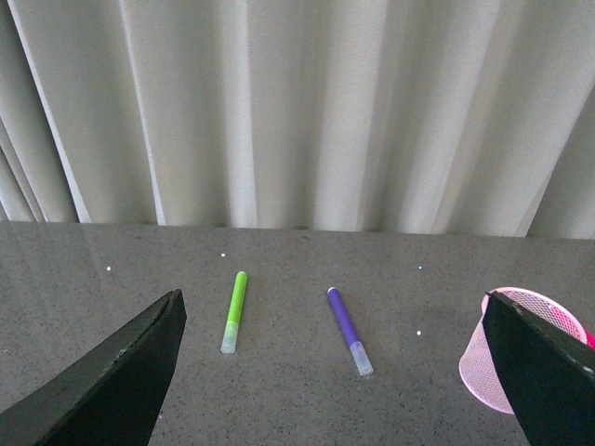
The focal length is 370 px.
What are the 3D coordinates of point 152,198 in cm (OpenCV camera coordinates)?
(-25.3, -5.2, 65.0)

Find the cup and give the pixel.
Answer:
(480, 368)

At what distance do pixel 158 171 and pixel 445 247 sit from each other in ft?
1.622

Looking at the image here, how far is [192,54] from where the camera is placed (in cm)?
52.0

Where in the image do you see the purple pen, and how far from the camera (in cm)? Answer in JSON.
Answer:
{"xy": [349, 330], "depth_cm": 45.7}

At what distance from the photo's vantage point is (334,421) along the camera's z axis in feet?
1.202

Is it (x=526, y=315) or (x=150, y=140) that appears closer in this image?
(x=526, y=315)

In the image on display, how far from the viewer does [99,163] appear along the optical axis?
0.605 meters

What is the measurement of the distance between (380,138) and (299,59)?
17.5cm

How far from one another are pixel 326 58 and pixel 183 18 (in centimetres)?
19.9

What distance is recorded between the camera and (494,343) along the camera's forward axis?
9.5 centimetres

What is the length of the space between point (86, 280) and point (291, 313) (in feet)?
0.975

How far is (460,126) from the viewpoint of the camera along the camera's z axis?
55.3cm

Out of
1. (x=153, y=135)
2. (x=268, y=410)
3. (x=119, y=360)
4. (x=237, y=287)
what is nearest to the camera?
(x=119, y=360)

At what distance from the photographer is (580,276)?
0.588 meters

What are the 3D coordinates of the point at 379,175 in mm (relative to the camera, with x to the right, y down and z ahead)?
(142, -91, 637)

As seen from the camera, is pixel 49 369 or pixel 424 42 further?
pixel 424 42

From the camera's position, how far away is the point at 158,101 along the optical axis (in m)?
0.533

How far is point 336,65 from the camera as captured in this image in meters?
0.515
